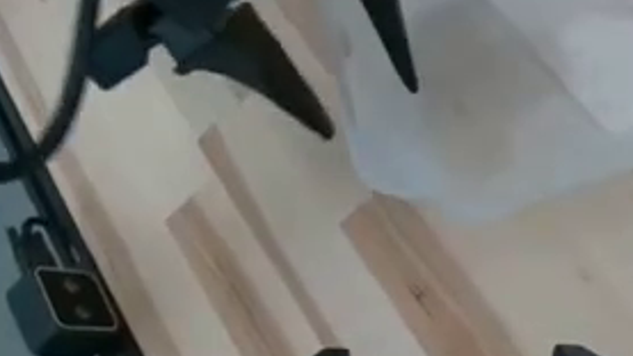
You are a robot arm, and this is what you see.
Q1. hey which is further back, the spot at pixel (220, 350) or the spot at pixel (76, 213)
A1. the spot at pixel (76, 213)

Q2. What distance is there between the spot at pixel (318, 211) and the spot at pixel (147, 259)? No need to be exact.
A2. about 116 mm

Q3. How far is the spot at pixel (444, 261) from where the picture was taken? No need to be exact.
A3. about 366 mm

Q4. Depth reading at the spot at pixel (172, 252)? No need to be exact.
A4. about 446 mm

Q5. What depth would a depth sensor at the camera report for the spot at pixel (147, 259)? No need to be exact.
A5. about 454 mm

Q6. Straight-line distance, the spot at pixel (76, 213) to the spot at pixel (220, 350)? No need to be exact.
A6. about 144 mm

